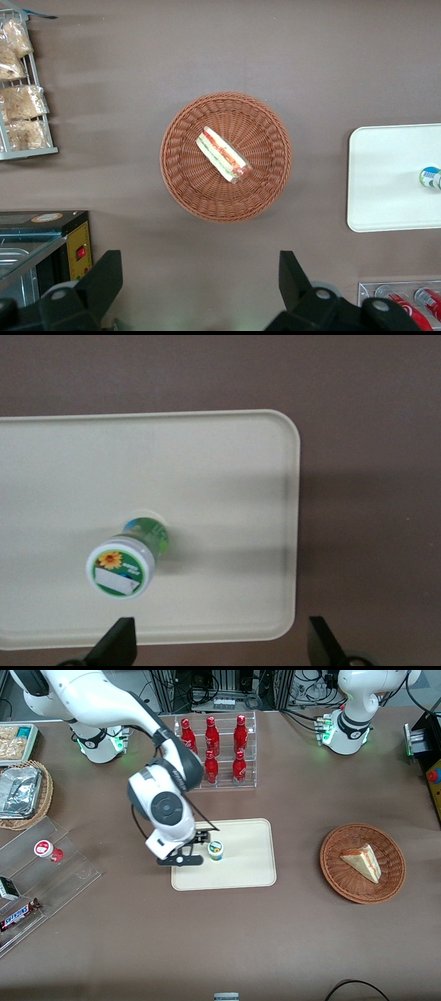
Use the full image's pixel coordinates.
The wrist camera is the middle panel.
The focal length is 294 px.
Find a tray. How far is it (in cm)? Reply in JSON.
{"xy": [222, 486], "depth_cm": 31.6}
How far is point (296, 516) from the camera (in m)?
0.323
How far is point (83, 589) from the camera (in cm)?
34.7
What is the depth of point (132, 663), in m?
0.133
